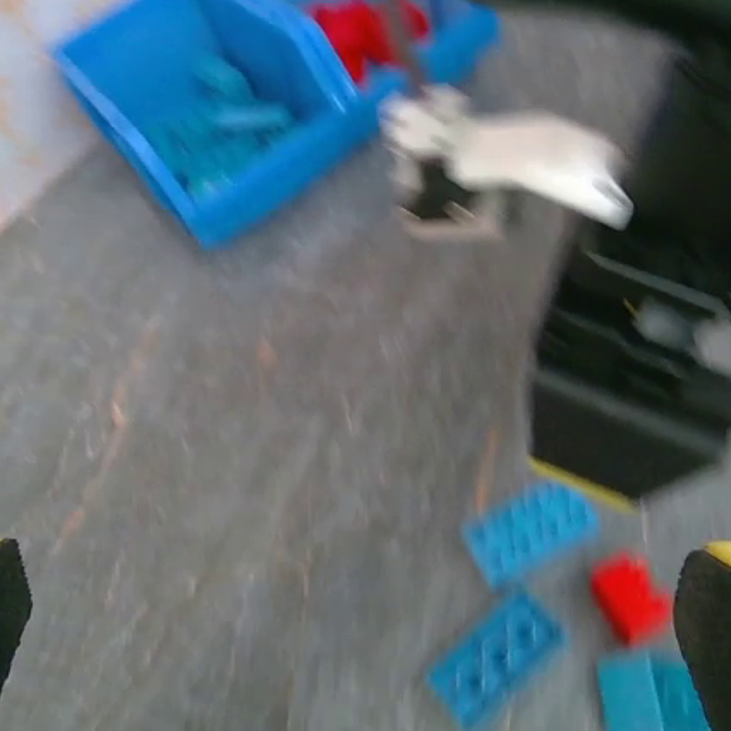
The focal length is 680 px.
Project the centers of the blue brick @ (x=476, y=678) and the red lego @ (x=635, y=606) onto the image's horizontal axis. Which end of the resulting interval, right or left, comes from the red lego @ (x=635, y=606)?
right
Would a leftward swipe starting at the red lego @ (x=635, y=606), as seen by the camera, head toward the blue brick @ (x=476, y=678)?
yes
